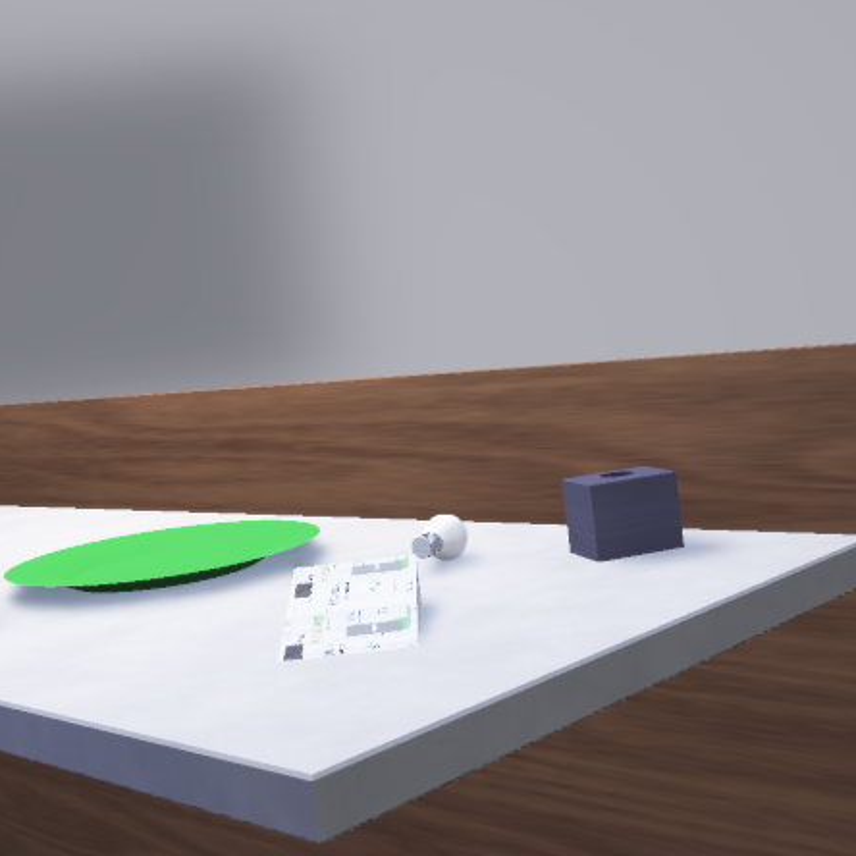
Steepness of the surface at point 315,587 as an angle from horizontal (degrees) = 14
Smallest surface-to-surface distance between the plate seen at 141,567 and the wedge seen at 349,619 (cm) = 13
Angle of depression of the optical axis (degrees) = 5
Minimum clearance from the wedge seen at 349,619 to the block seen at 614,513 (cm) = 13
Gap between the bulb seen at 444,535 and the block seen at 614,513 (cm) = 8
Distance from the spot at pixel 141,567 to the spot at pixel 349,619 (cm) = 36
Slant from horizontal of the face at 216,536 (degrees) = 14
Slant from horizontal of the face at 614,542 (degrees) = 90
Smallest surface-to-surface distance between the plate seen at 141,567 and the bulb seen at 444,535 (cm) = 10
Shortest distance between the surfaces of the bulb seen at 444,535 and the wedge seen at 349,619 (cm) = 9
